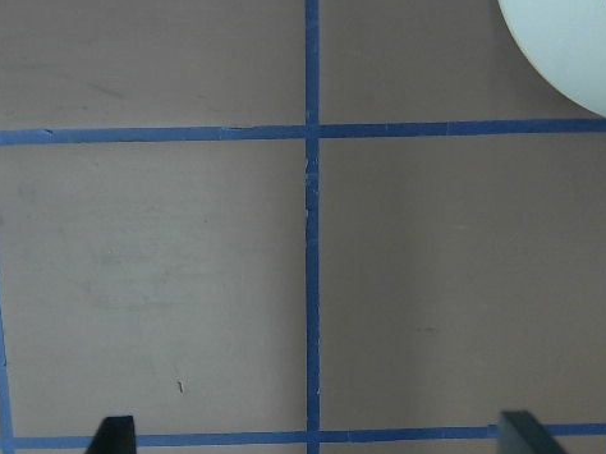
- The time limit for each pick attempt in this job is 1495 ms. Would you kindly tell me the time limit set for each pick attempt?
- The time limit for each pick attempt is 1495 ms.
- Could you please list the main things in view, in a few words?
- Flat surface with grid lines, part of a round object, two dark gripper tips
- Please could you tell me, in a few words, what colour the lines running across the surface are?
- Dark blue
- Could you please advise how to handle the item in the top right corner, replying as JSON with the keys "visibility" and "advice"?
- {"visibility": "partly out of frame", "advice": "Move the camera to see the whole item before choosing a grasp, then approach its edge slowly and grip gently."}
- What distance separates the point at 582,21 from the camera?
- roughly 31.4 cm
